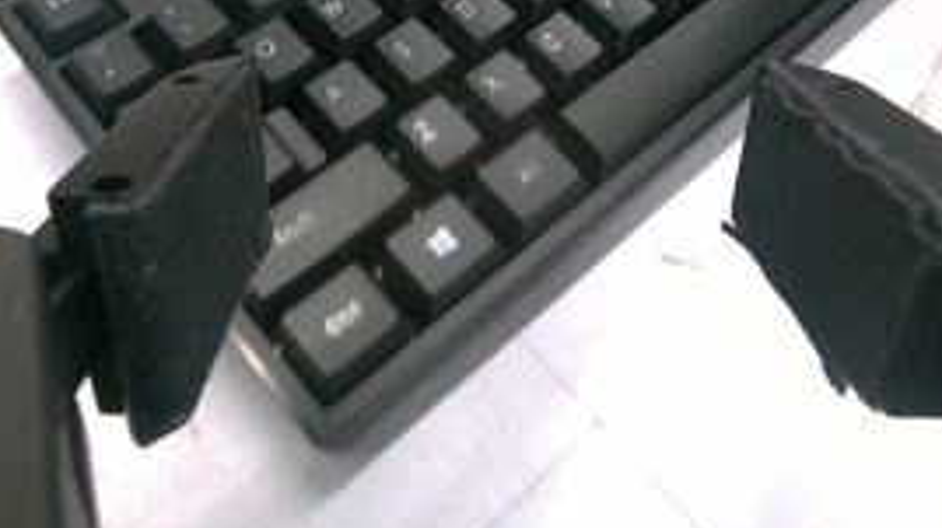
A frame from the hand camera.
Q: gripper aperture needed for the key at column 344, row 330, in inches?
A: 0.8in.
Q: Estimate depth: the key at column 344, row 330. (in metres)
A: 0.137m.
